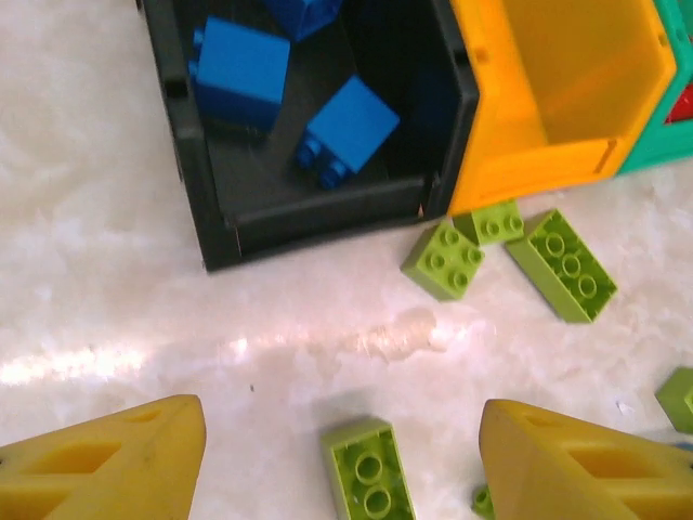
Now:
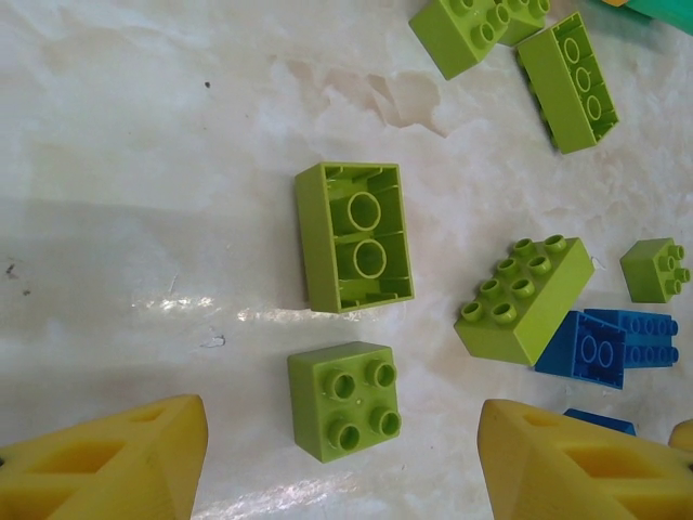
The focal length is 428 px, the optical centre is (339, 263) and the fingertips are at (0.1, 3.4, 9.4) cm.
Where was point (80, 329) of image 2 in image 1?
out of view
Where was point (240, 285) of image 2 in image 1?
out of view
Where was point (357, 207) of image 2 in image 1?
[363, 467]
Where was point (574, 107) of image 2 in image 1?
[563, 295]
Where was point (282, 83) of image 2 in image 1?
[303, 365]
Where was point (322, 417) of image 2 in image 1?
out of view
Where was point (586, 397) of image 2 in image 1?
out of view
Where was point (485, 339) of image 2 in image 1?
out of view
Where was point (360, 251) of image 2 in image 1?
[368, 500]
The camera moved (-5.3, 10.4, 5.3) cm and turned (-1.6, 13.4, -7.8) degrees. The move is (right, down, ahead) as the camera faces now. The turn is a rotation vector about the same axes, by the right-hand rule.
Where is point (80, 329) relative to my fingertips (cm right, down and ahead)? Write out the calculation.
Match in image 1: out of view, so can't triangulate
Depth ≈ 11.7 cm
Right of the camera = (x - centre x) * depth / focal length = (80 - 339) * 11.7 / 428 = -7.1 cm
Down from the camera = (y - centre y) * depth / focal length = (329 - 263) * 11.7 / 428 = 1.8 cm
Offset = (right, down, depth) - fingertips = (-7.1, 1.8, 11.7) - (0.1, 3.4, 9.4) = (-7.2, -1.6, 2.3) cm
Between the fingers? no
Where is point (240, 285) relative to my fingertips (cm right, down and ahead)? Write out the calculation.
Match in image 1: out of view, so can't triangulate
Depth ≈ 14.1 cm
Right of the camera = (x - centre x) * depth / focal length = (240 - 339) * 14.1 / 428 = -3.3 cm
Down from the camera = (y - centre y) * depth / focal length = (285 - 263) * 14.1 / 428 = 0.7 cm
Offset = (right, down, depth) - fingertips = (-3.3, 0.7, 14.1) - (0.1, 3.4, 9.4) = (-3.4, -2.7, 4.7) cm
Between the fingers? no
